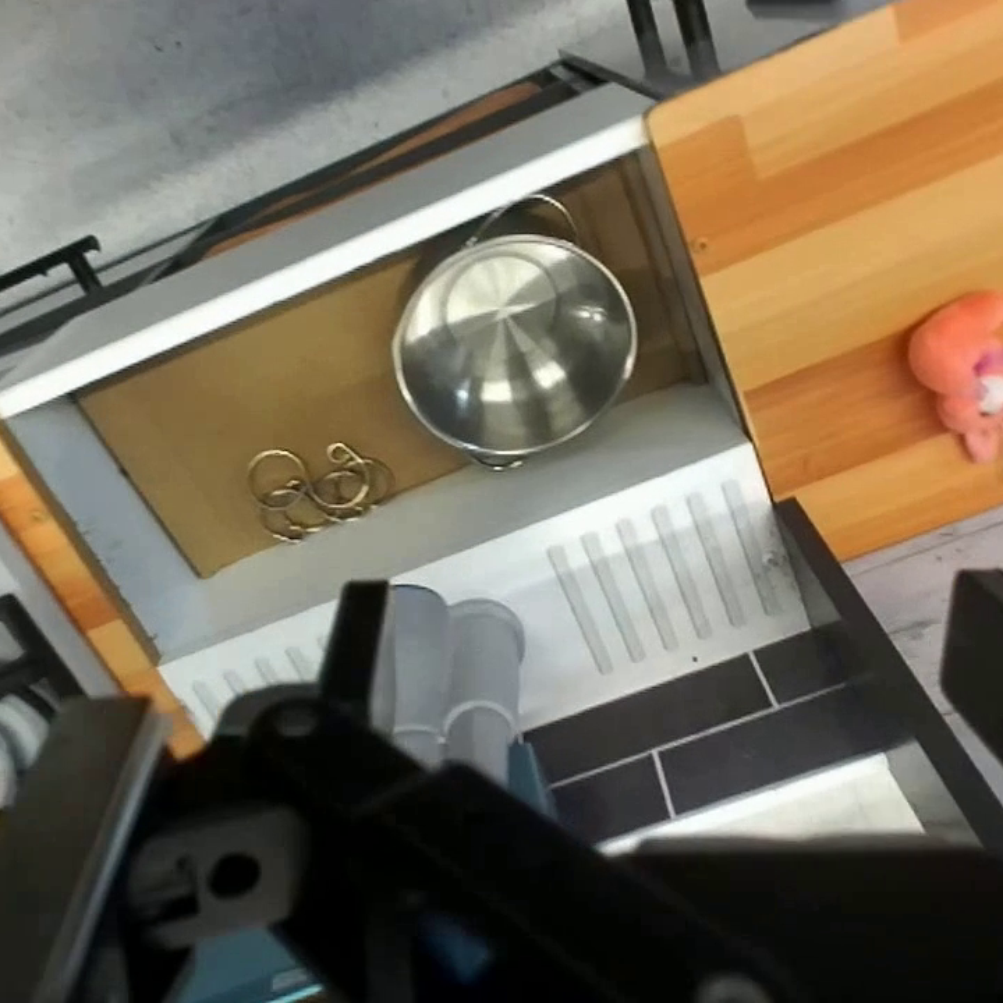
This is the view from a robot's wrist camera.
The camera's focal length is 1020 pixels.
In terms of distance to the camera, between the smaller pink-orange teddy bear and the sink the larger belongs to the sink.
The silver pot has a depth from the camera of fifty-three centimetres.
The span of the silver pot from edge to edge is twelve centimetres.
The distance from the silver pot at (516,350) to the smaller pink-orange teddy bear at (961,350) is twenty-one centimetres.
